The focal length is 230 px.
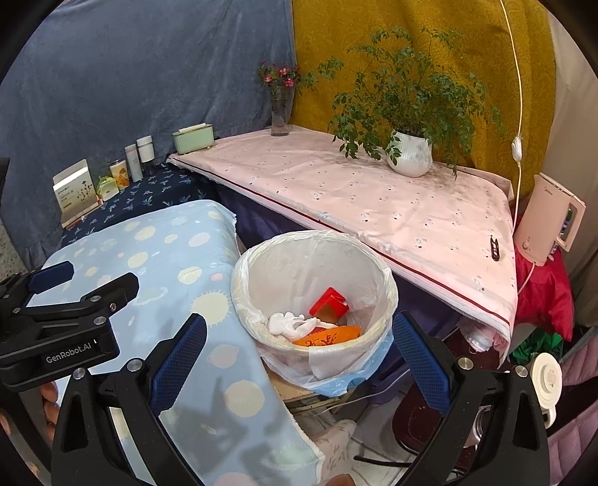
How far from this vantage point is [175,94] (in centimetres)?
82.3

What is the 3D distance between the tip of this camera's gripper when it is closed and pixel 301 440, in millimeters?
183

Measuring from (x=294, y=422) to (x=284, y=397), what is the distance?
0.780 ft

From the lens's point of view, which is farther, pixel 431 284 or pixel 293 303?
pixel 293 303

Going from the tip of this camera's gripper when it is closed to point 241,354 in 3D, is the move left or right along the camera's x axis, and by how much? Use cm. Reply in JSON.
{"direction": "left", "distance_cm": 7.5}

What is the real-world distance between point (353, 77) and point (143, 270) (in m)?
1.056

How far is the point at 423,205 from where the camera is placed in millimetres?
504

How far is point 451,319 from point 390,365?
296 mm

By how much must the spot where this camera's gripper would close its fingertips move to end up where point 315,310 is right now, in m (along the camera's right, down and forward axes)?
(0.032, 0.099, 0.386)

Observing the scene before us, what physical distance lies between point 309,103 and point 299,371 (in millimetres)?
1246

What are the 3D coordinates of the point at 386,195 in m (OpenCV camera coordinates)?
(0.215, -0.138, 0.541)

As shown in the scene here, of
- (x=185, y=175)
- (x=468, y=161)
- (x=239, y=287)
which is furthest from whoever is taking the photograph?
(x=185, y=175)

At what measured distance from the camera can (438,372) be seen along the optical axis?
0.211 feet

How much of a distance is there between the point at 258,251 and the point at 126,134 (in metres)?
1.015

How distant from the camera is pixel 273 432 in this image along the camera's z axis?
0.621 ft

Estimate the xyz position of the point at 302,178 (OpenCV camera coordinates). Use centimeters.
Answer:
(0.6, -20.1, 62.0)

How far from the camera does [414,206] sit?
50.1 centimetres

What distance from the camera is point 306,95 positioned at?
1.047 meters

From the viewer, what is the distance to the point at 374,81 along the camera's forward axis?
25.74 inches

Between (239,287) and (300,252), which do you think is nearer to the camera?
(239,287)

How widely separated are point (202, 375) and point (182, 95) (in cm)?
120.7

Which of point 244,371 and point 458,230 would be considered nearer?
point 244,371

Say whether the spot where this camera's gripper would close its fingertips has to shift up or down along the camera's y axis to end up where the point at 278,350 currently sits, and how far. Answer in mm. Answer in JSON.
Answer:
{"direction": "down", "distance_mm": 82}

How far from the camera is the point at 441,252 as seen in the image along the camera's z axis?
36.1 centimetres

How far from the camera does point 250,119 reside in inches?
46.57

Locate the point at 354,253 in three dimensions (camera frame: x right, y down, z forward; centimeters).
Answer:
(9.8, 0.4, 42.0)

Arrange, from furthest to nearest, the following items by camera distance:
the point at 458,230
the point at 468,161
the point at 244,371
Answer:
the point at 468,161
the point at 458,230
the point at 244,371
